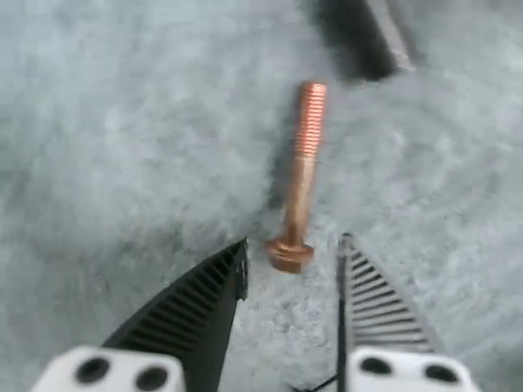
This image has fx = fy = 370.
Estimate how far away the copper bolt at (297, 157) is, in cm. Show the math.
Actual size: about 7.8 cm
Edge pixels: (288, 273), (303, 82)
Apparent size = sqrt((303 - 288)^2 + (273 - 82)^2) = 192 px
Depth = focal length * actual size / apparent size = 370 * 7.8 / 192 = 15.0 cm
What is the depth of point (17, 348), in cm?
21.6
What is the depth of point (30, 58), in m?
0.14
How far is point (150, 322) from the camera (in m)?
0.09
